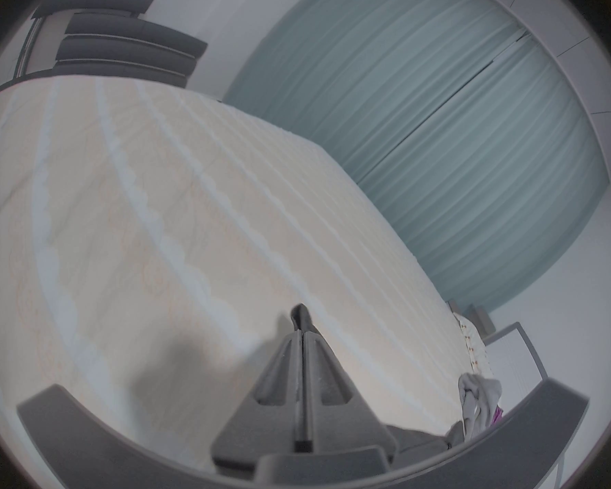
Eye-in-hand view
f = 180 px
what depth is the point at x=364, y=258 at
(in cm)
roughly 33.6 cm
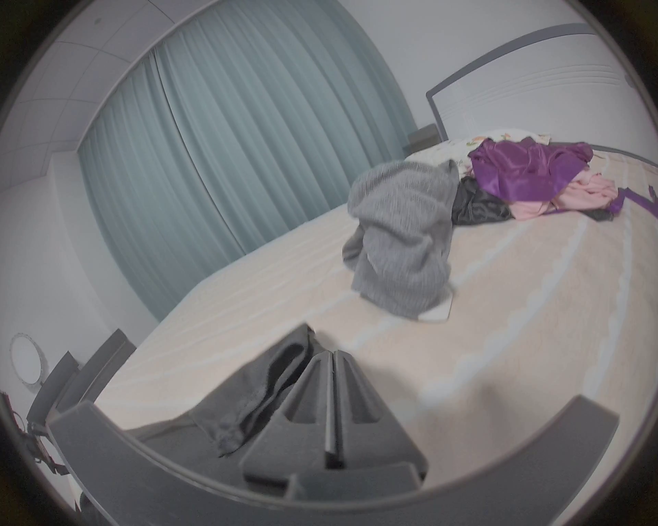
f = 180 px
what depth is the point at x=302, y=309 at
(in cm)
roughly 24.5 cm
